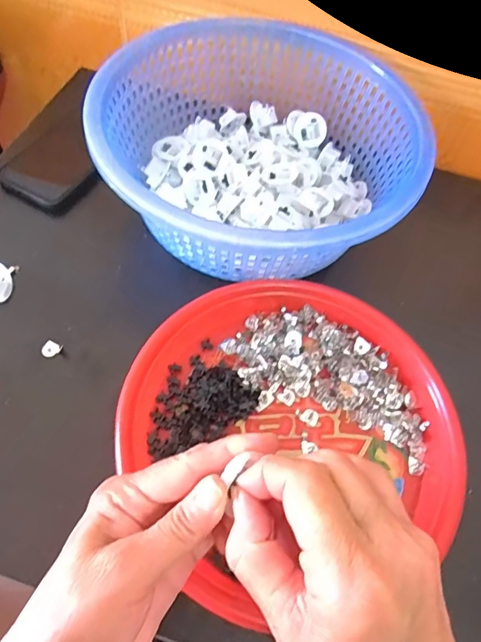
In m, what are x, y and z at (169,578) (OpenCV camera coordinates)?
(-0.036, 0.130, 0.224)

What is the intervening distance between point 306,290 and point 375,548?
0.25 m

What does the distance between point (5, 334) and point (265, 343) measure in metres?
0.21

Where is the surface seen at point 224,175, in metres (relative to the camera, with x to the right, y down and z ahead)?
(-0.016, -0.138, 0.420)

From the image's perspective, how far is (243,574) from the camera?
0.18m

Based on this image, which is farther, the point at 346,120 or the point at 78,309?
the point at 346,120

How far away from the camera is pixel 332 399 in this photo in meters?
0.35

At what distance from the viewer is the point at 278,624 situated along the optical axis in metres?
0.17

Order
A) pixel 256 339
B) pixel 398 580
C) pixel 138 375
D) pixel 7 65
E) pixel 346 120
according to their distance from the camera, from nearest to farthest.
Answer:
pixel 398 580 → pixel 138 375 → pixel 256 339 → pixel 346 120 → pixel 7 65

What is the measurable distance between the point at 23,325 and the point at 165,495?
22.4 centimetres

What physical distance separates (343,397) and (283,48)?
34.6cm

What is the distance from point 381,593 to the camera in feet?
0.47

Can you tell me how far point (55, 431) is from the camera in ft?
1.15

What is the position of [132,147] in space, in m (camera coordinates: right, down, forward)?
(-0.102, -0.164, 0.420)

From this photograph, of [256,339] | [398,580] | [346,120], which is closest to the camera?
[398,580]

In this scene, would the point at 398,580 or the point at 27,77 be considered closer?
the point at 398,580

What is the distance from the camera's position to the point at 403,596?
0.15 metres

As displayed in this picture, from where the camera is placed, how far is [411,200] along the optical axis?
32.6 centimetres

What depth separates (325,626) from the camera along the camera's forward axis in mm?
147

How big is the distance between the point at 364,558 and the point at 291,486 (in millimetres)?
37

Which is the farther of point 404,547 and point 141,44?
point 141,44

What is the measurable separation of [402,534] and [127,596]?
0.12 m

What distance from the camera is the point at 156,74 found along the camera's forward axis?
41.9 cm
